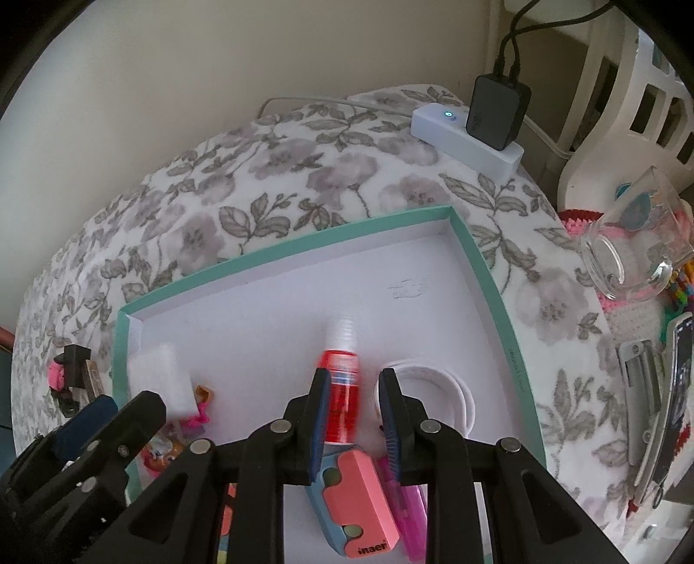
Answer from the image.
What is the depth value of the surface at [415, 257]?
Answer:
Around 185 mm.
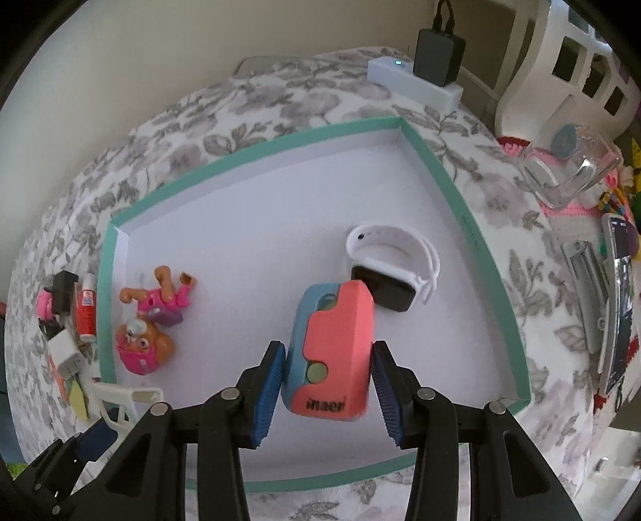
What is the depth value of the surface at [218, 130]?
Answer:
Around 226 mm.
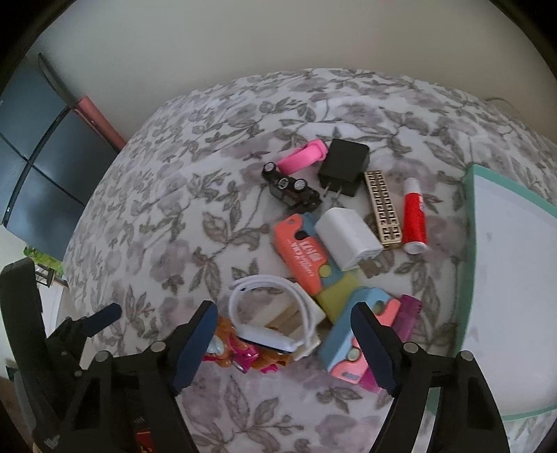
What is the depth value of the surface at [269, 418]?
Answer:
Around 142 mm.
